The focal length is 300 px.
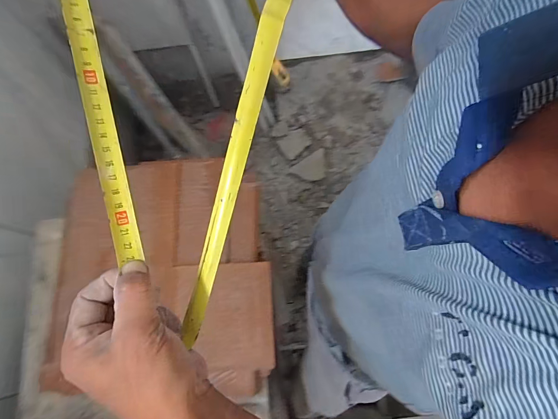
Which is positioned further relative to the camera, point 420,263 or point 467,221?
point 420,263

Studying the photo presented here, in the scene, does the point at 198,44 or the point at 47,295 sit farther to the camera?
the point at 198,44

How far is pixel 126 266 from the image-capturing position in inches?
8.15

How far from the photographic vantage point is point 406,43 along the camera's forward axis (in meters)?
0.451

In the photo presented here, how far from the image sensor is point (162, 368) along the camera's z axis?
18.3 cm

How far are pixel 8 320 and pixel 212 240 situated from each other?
816 mm

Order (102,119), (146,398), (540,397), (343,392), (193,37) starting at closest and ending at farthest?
1. (540,397)
2. (146,398)
3. (102,119)
4. (343,392)
5. (193,37)

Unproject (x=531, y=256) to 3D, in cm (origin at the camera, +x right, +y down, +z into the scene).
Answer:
(11.6, 2.1, 13.9)

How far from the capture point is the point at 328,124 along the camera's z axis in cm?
155.0

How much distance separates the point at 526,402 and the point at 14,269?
1.013 meters

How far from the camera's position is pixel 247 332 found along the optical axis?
54.8cm

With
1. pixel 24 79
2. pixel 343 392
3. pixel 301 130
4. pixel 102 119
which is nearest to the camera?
pixel 102 119

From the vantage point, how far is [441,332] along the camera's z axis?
19.5cm

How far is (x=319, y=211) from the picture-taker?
145.1 cm

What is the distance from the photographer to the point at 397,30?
430 millimetres

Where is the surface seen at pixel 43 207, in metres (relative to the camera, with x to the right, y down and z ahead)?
(-0.803, -0.005, 1.034)

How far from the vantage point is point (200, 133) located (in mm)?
1571

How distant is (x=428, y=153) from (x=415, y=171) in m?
0.018

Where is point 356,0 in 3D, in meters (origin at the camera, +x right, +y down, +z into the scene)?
(0.099, -0.268, 0.389)

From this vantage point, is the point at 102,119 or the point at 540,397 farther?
the point at 102,119

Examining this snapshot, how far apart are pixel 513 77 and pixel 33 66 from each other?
1133mm

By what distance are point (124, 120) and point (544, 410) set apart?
71.91 inches

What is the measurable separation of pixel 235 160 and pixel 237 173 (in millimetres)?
10
